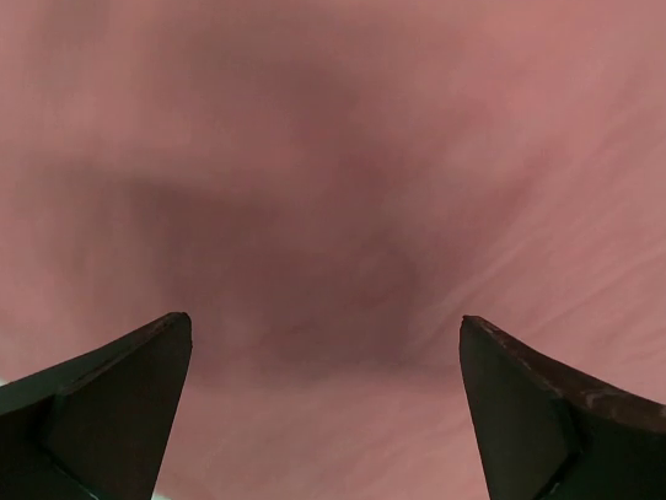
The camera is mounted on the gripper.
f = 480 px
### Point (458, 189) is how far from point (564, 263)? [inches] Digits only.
2.0

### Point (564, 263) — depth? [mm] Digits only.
175

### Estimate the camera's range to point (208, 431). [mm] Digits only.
218

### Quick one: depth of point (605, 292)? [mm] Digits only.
181

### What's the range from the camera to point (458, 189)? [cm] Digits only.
16.3

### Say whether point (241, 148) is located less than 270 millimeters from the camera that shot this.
Yes

